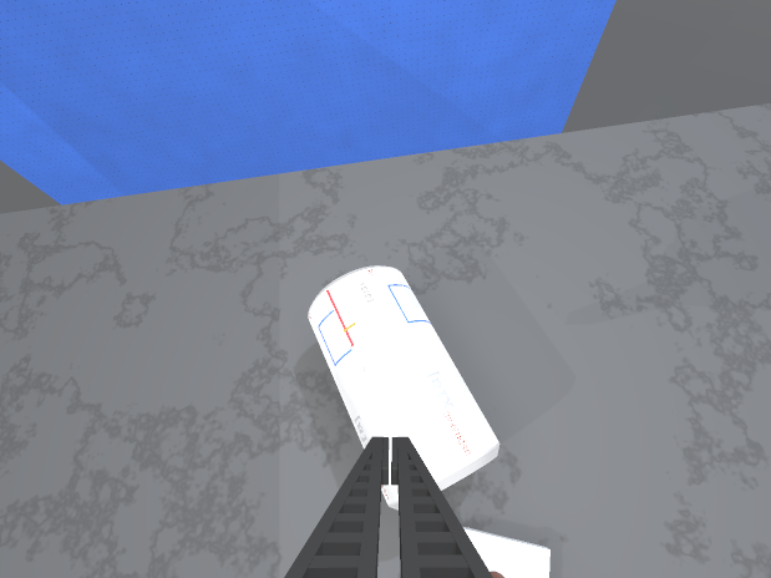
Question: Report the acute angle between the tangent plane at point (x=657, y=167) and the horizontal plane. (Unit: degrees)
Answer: approximately 0 degrees

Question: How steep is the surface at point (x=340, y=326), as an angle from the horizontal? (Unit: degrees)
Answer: approximately 29 degrees

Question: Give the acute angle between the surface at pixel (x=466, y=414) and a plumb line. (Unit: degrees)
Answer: approximately 47 degrees

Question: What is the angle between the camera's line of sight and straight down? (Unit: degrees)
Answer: approximately 26 degrees

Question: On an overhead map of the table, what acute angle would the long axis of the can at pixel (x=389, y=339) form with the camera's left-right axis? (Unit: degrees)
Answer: approximately 64 degrees

